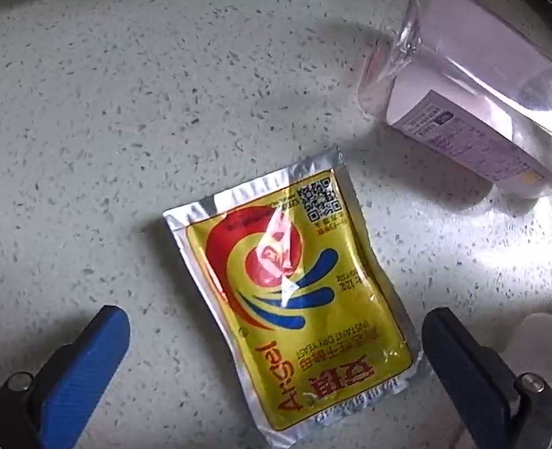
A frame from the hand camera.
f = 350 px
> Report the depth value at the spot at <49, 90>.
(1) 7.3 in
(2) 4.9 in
(2) 4.9 in
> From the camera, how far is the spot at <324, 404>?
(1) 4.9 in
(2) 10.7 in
(1) 4.9 in
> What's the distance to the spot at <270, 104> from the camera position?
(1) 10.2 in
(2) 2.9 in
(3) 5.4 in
(3) 5.4 in
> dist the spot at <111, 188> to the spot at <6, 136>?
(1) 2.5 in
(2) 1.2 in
(1) 2.5 in
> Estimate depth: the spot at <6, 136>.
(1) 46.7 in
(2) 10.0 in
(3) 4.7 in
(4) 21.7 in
(3) 4.7 in
